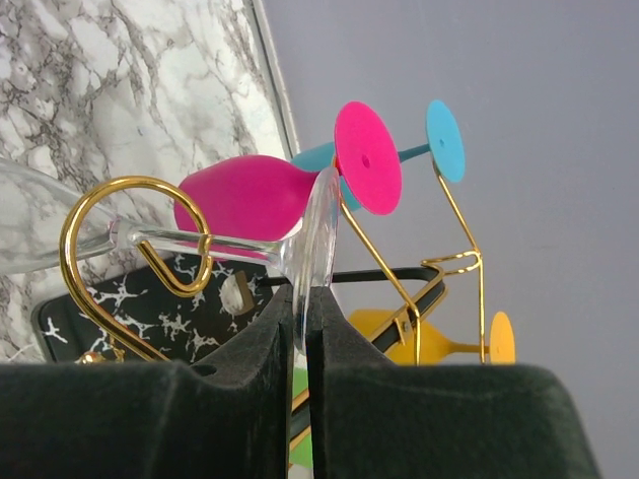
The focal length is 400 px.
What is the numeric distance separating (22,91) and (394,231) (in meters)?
0.469

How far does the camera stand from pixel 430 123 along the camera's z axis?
34.1 centimetres

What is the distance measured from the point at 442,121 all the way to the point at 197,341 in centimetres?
34.1

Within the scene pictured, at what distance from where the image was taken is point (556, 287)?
0.494 meters

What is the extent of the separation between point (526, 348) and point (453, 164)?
31.5 cm

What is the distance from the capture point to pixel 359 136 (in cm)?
25.4

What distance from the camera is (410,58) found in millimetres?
527

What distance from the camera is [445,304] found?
1.916 ft

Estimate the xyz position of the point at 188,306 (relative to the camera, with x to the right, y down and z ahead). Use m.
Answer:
(-0.144, 0.074, 0.439)

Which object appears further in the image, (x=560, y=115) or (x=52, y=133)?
(x=560, y=115)

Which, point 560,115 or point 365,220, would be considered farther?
point 365,220

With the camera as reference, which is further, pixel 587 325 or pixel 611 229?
pixel 587 325

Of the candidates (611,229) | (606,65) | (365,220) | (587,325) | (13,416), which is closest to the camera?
(13,416)

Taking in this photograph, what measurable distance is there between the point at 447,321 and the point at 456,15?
408mm

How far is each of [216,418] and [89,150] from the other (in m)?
0.429

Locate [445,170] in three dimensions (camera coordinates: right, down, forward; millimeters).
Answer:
(110, -60, 347)

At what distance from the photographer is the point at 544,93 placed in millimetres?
451

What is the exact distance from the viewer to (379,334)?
252 mm

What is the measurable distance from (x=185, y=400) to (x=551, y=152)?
527 mm

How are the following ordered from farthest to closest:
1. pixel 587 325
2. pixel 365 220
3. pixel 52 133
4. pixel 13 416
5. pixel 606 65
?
pixel 365 220
pixel 587 325
pixel 606 65
pixel 52 133
pixel 13 416

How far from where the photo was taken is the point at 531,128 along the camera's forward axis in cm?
46.7

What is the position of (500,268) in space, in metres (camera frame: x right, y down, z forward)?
(0.241, 0.038, 0.528)

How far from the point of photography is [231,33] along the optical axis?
1.868 ft
